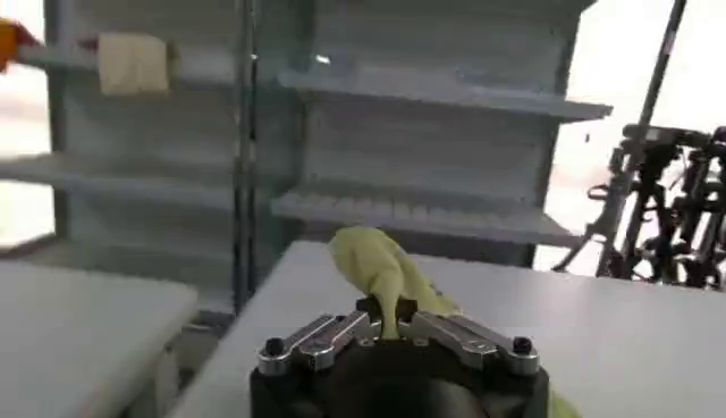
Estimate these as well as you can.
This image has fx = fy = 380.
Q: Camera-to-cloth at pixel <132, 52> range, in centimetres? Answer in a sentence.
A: The cloth at pixel <132, 52> has a depth from the camera of 99.8 centimeters.
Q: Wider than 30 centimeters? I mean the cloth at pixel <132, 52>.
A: no
